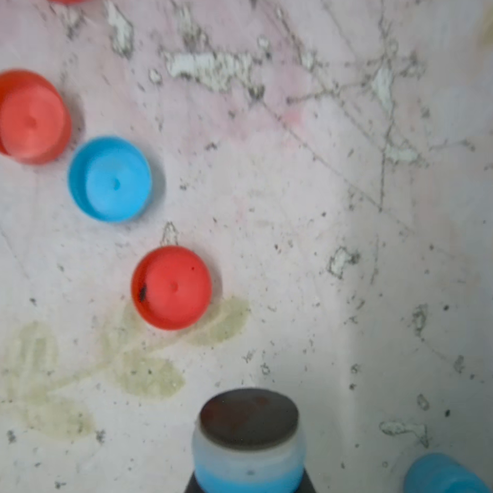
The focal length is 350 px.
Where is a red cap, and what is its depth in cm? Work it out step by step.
Pixel: (172, 284)
Opposite edges: (131, 288), (211, 288)
Size in pixels = 211 − 131 = 80 px
True size ≈ 2.7 cm
Distance from the camera = focal length × true size ÷ size in pixels = 350 × 2.7 ÷ 80 = 11.8 cm
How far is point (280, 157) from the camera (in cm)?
12.9
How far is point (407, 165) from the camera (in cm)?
13.6
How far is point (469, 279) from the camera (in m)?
0.14
